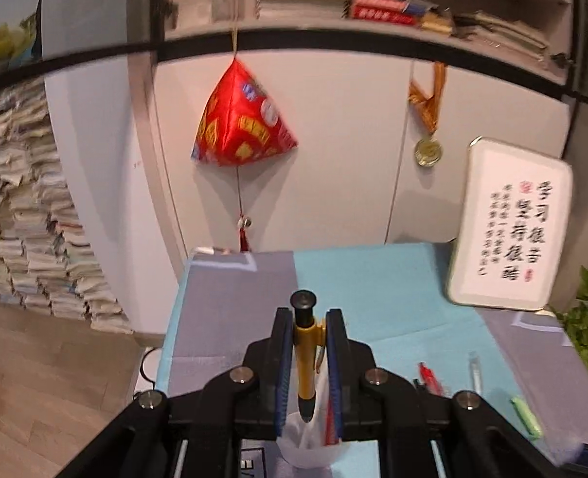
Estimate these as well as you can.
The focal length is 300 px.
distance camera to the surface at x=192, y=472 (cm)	4.4
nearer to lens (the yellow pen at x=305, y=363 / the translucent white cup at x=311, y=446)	yellow pen
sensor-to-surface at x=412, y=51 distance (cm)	49.0
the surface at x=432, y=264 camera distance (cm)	45.6
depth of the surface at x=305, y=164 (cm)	62.2
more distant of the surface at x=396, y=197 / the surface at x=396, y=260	surface at x=396, y=197
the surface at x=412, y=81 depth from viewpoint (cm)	51.4
